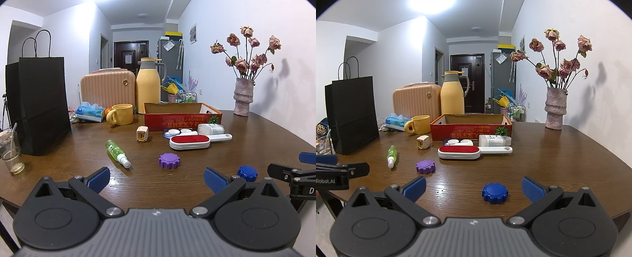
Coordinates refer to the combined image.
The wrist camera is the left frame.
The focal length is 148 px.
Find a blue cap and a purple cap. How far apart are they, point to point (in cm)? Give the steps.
Blue cap: at (247, 173), depth ≈ 29.5 cm
Purple cap: at (169, 160), depth ≈ 35.7 cm
Difference in the image plane ≈ 18.9 cm
Depth difference = 35.7 - 29.5 = 6.2 cm
Total distance = sqrt(difference in the image plane^2 + depth difference^2) = sqrt(18.9^2 + 6.2^2) = 19.9 cm
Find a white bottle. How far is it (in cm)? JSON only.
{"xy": [211, 129], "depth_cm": 49.4}
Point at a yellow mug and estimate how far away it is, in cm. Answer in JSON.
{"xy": [120, 114], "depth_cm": 62.0}
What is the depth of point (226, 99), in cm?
142.7
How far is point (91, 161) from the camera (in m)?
0.38
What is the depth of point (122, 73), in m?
0.71
